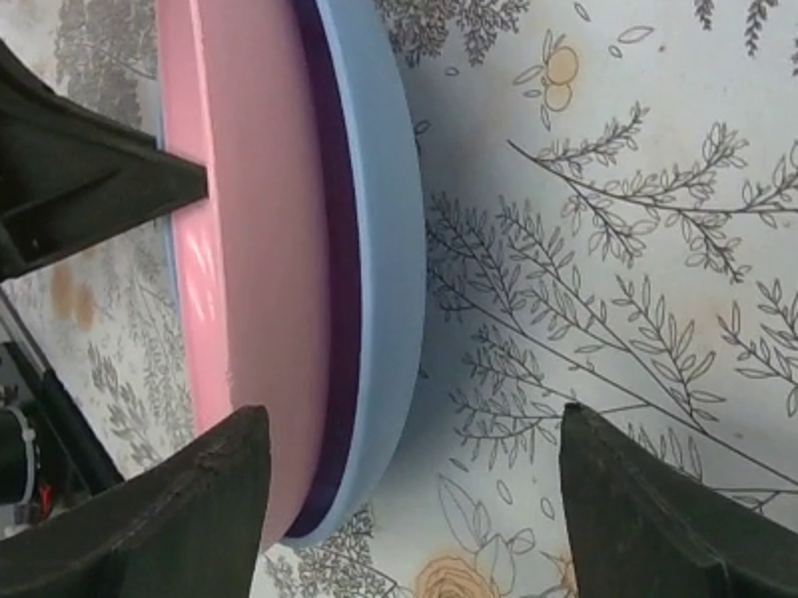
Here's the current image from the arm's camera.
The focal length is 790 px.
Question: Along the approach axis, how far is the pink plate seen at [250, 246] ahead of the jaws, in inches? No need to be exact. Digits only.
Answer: 1

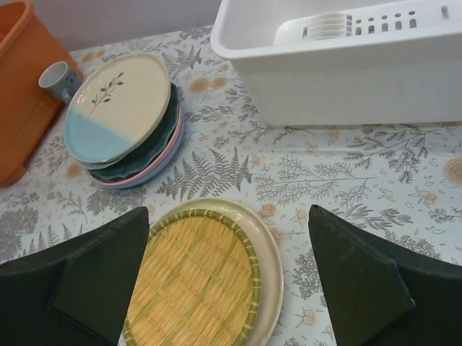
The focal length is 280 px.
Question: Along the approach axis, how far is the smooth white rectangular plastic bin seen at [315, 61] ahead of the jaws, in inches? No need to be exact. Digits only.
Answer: 7

